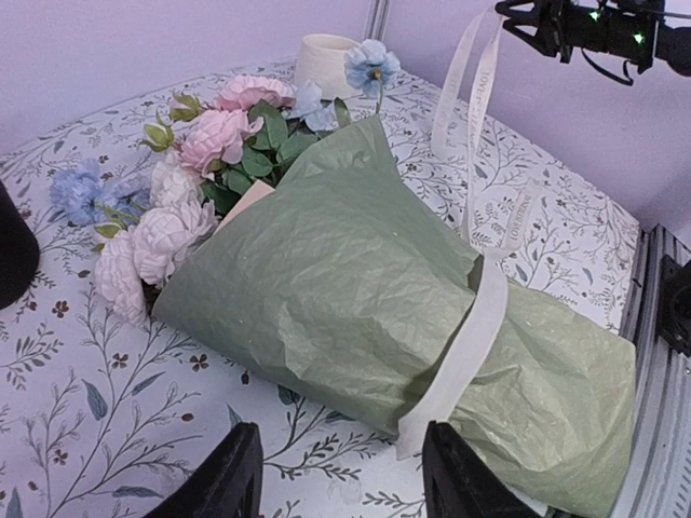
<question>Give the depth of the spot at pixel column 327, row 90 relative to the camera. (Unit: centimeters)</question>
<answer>The depth is 51.8 centimeters.</answer>
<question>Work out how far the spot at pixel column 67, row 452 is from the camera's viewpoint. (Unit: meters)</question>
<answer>Close to 0.176 meters.</answer>
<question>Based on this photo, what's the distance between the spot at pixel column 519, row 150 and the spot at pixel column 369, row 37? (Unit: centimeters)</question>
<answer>The distance is about 45.6 centimeters.</answer>
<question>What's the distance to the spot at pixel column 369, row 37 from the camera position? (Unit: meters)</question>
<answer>Roughly 0.757 meters from the viewpoint.</answer>
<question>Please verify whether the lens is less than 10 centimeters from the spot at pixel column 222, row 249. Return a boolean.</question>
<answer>false</answer>
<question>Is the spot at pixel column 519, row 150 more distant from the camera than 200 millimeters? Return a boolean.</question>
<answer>true</answer>
